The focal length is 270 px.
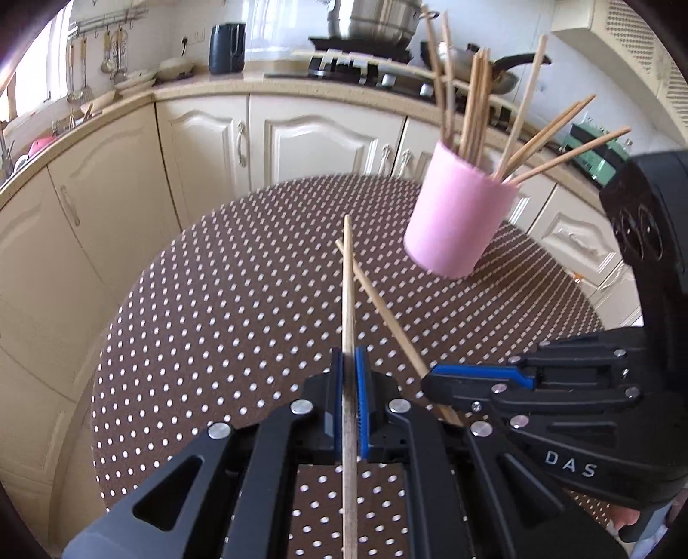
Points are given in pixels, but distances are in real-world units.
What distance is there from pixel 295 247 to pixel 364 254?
59mm

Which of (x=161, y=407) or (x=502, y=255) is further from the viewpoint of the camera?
(x=502, y=255)

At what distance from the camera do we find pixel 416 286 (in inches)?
8.26

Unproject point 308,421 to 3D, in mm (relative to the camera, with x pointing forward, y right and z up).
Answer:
(68, -11, -38)

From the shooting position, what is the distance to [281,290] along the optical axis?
0.187 metres

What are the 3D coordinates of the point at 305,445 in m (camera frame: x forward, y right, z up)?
(0.060, -0.011, -0.042)

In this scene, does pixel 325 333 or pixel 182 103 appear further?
pixel 182 103

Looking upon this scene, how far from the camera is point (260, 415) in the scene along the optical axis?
0.430 ft

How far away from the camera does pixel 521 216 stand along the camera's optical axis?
1.683ft

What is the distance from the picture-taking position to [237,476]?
2.08 inches

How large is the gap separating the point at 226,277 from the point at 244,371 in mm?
77

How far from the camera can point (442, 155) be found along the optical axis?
16.6 centimetres

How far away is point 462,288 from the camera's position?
0.218 m

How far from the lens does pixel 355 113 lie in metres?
0.463

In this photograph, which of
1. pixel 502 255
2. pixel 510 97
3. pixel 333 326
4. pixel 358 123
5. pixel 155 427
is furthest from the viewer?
pixel 510 97

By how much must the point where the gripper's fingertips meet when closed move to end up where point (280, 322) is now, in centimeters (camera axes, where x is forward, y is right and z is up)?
(4.2, -4.4, 1.1)

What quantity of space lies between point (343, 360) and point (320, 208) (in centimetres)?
18.5

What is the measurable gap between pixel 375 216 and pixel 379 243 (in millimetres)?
42

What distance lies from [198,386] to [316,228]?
16.5cm

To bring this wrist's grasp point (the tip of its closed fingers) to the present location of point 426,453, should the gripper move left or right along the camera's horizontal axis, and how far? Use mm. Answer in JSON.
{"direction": "right", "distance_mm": 19}

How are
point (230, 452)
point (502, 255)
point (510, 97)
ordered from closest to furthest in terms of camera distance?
1. point (230, 452)
2. point (502, 255)
3. point (510, 97)

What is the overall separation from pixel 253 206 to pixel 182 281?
0.355ft

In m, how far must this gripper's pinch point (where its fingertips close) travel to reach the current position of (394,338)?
0.057

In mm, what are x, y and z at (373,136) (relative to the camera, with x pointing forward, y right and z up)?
(494, 57, 320)

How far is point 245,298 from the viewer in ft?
0.585

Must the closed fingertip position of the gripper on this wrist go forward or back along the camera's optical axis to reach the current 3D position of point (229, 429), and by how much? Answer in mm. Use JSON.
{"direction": "back", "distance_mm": 72}

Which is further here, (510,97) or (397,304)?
(510,97)
